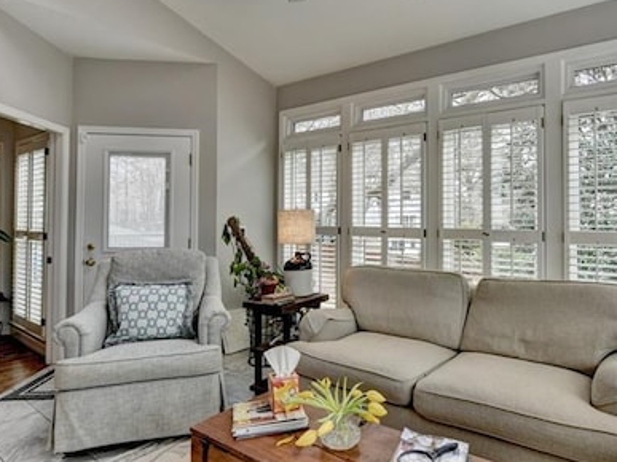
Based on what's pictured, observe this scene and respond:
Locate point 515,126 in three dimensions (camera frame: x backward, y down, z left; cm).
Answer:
(-296, -79, -157)

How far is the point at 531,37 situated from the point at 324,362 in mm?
2727

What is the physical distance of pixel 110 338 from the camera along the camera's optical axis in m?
3.06

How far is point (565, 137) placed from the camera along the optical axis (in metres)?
2.69

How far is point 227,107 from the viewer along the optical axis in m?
4.47

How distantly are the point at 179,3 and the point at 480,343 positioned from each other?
3787mm

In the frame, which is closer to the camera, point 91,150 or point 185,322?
point 185,322

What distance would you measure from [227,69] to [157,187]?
1.36 m

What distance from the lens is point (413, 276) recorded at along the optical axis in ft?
9.96

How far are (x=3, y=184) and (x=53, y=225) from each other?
4.68ft

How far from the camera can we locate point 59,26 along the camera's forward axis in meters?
3.84

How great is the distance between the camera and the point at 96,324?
303 centimetres

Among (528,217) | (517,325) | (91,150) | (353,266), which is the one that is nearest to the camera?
(517,325)

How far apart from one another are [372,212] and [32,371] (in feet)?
10.6

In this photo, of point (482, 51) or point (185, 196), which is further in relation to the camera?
point (185, 196)

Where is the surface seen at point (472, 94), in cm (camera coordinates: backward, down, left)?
(-327, -112, -135)

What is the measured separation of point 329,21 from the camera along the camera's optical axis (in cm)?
353

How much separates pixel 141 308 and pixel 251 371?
4.03ft

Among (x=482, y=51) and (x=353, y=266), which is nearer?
(x=482, y=51)

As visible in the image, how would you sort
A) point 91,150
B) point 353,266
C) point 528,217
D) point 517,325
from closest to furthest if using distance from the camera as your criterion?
point 517,325 → point 528,217 → point 353,266 → point 91,150

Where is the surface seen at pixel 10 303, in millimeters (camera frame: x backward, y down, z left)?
(-5340, 769, 3122)

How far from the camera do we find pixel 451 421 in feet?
6.62

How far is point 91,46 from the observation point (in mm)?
4205
